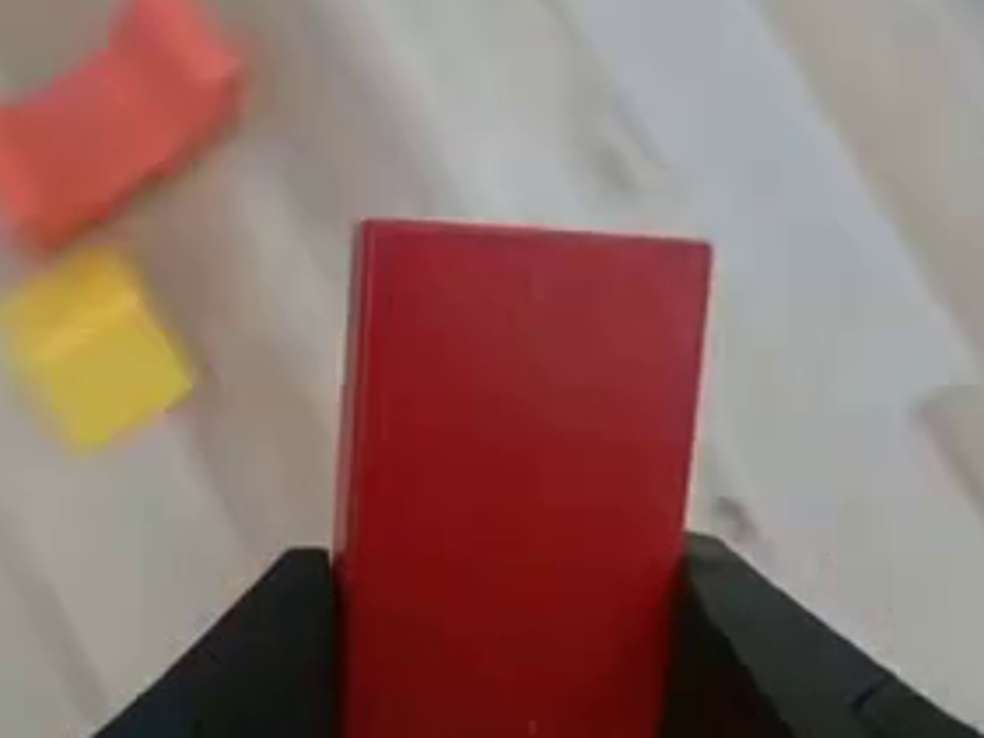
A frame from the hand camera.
Is the yellow cube's width under 8 cm? Return a boolean.
Answer: True
The yellow cube and the red bar block @ 516,470: which is further from the camera?
Answer: The yellow cube.
I'd like the distance from the camera to the red-orange arch block @ 99,110.
Answer: ~25.1 cm.
